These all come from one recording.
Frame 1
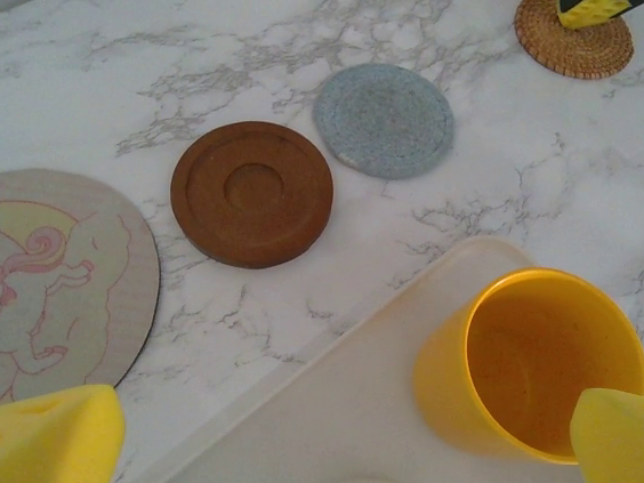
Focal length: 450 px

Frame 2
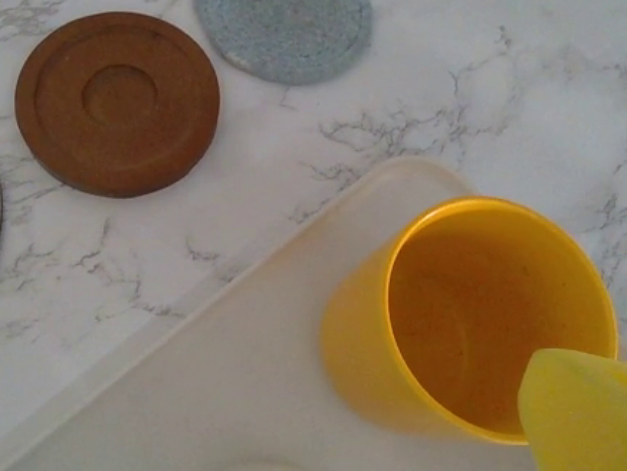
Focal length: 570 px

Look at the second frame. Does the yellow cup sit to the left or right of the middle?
right

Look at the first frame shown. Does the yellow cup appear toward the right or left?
right

